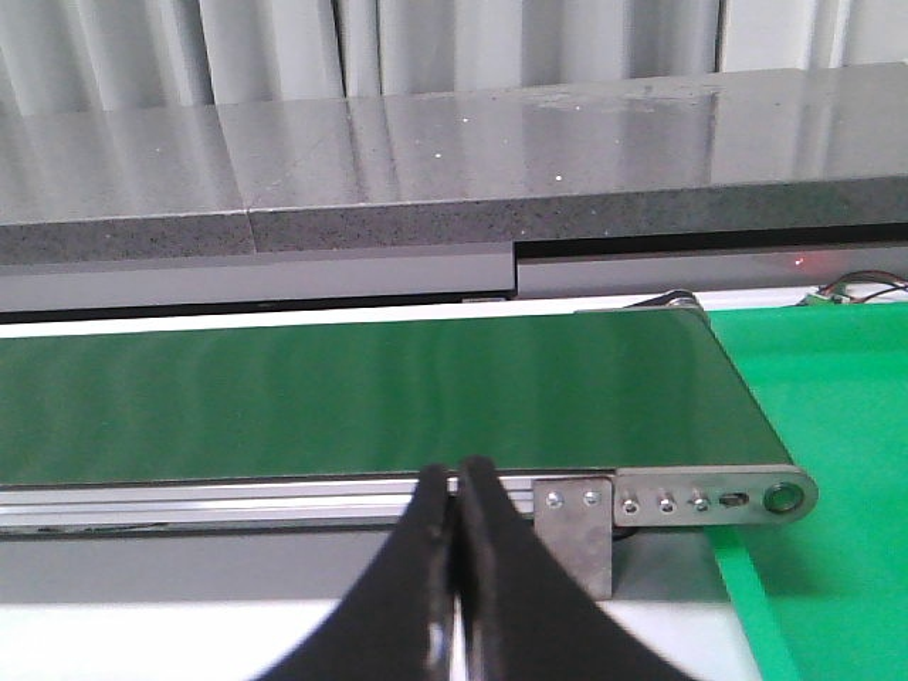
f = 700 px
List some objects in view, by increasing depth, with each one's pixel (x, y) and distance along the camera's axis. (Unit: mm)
- green conveyor belt: [823, 596]; 306 mm
- green conveyor belt: [636, 386]; 346 mm

